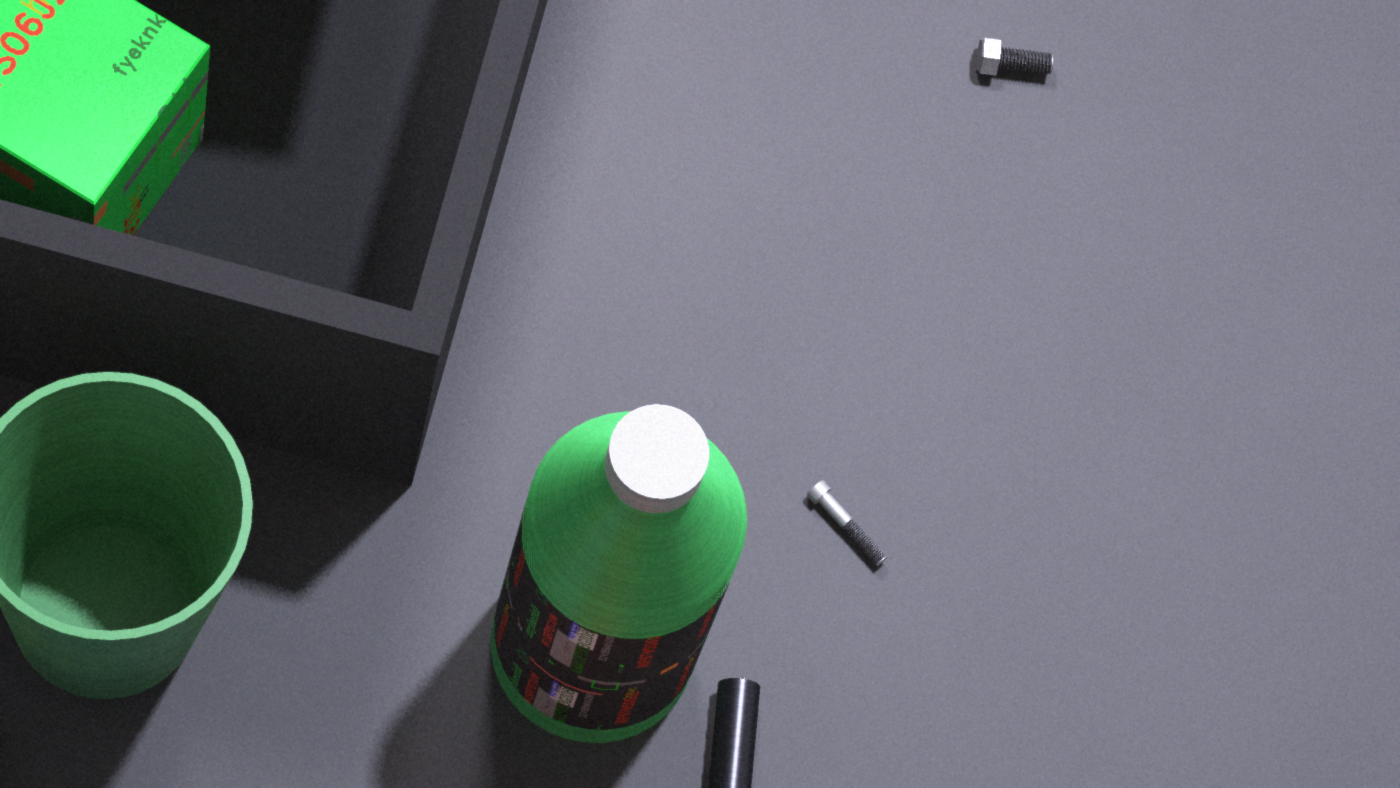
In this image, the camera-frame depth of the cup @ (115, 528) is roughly 5.2 feet.
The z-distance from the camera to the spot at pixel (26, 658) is 5.2 feet.
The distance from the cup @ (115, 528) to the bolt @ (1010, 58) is 1.2 feet.
